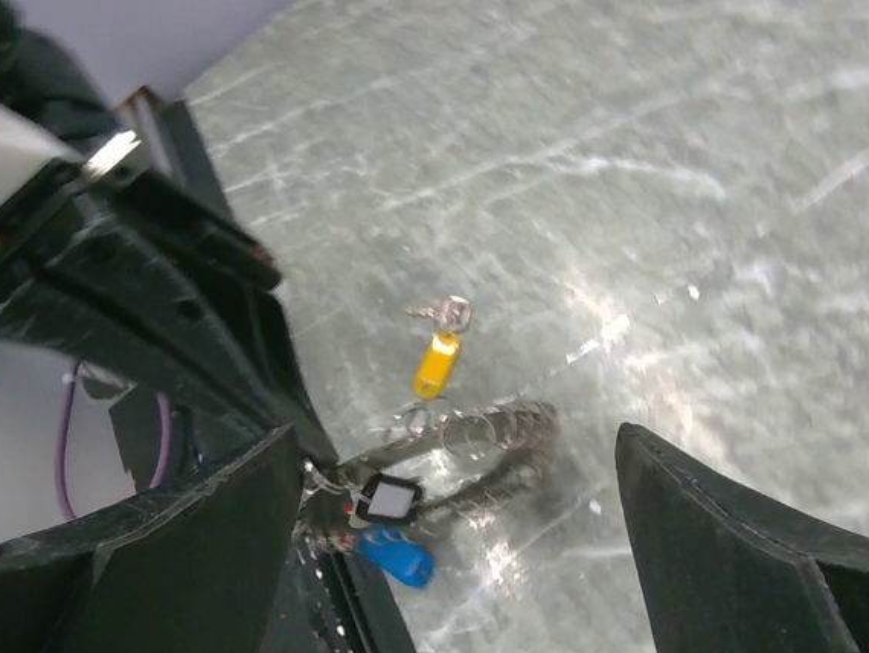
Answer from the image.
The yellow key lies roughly 0.26 m from the fingertips.
